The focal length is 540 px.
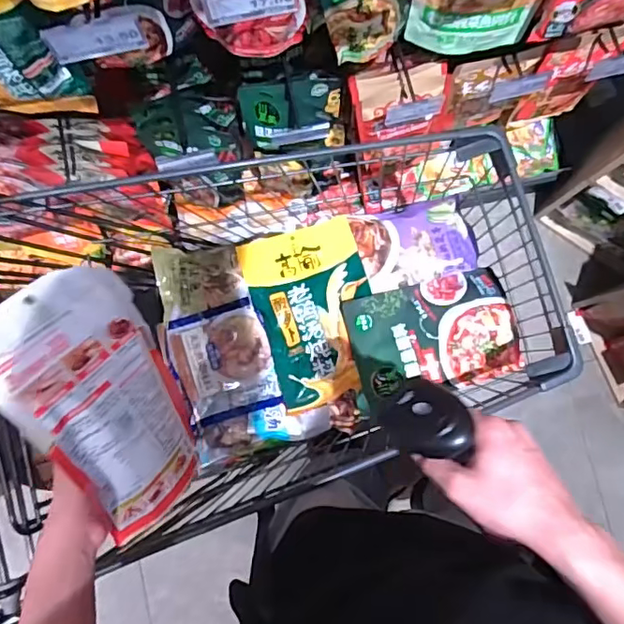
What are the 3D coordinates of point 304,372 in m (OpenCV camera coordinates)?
(-0.013, 0.096, 0.859)

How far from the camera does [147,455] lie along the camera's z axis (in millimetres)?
537

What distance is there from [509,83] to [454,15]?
0.175 meters

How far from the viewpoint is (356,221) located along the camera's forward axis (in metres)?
0.932

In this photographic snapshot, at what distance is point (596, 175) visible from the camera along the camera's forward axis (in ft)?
3.760

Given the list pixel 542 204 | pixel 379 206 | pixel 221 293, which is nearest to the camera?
pixel 221 293

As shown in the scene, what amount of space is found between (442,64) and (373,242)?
333 mm

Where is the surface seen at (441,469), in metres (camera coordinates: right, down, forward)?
(0.106, 0.129, 0.443)

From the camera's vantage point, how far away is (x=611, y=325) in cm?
136.1

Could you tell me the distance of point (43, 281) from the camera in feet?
1.693

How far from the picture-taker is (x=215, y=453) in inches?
34.15

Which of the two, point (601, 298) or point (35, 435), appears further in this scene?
point (601, 298)

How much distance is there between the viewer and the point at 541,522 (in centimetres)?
39.2

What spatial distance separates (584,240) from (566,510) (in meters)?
1.167

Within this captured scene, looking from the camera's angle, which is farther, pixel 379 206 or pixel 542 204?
pixel 542 204

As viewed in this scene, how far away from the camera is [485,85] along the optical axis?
39.29 inches

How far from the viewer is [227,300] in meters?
0.890

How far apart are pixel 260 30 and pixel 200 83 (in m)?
0.305

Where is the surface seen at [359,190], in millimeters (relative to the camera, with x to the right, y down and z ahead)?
(111, -284, 1265)

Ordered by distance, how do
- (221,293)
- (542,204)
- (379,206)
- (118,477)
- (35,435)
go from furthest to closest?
(542,204) → (379,206) → (221,293) → (118,477) → (35,435)

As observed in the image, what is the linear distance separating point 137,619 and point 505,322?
1179mm

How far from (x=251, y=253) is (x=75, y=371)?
0.444 meters

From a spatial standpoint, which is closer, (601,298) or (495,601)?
(495,601)
